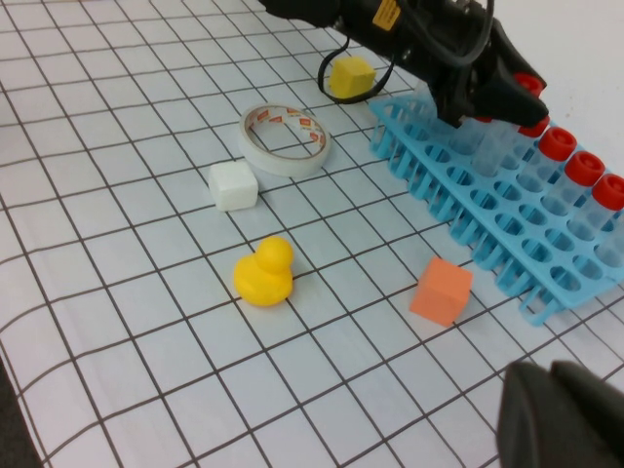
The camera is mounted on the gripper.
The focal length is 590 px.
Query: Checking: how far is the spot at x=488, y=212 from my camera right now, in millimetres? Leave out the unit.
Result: 523
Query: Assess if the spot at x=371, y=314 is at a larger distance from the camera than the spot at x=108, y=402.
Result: yes
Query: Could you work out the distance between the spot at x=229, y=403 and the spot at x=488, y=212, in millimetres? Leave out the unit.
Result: 282
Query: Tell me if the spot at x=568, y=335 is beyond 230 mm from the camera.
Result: yes
